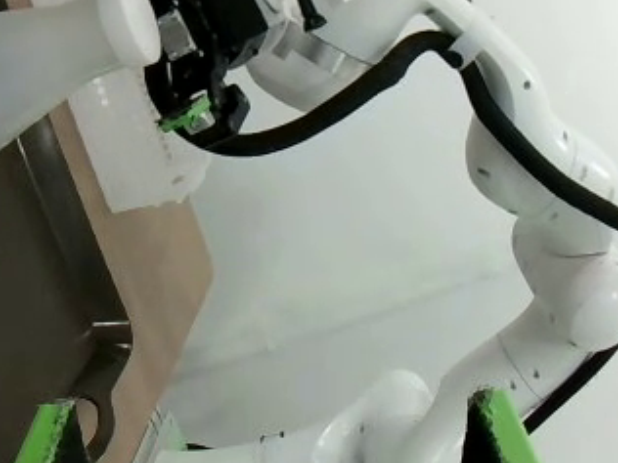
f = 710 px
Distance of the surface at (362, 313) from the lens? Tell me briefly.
The surface at (362, 313) sits 1636 millimeters from the camera.
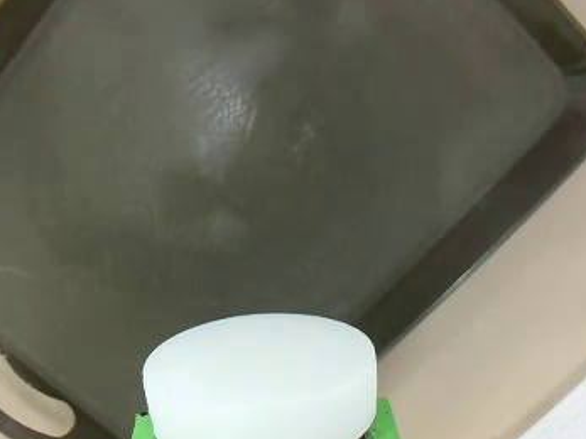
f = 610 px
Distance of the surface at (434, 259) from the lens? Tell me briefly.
The surface at (434, 259) sits 341 millimeters from the camera.
